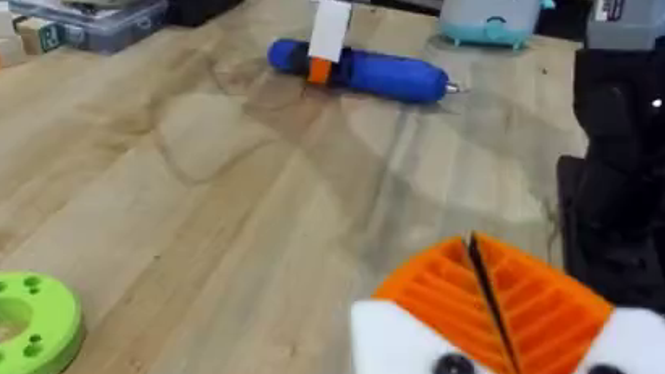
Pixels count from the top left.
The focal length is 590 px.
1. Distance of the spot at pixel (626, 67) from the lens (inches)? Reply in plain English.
The spot at pixel (626, 67) is at a depth of 16.4 in.
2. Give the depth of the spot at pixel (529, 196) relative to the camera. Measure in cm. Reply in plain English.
The spot at pixel (529, 196) has a depth from the camera of 52.9 cm.
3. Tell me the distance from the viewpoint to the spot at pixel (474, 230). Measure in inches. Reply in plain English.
The camera sees the spot at pixel (474, 230) at a depth of 18.8 in.
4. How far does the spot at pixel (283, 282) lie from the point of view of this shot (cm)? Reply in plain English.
From the viewpoint of this photo, the spot at pixel (283, 282) is 40.5 cm away.
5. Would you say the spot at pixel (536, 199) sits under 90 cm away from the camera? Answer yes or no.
Yes
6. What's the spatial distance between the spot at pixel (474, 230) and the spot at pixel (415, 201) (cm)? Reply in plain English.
Going straight from the spot at pixel (474, 230) to the spot at pixel (415, 201) covers 5.7 cm.
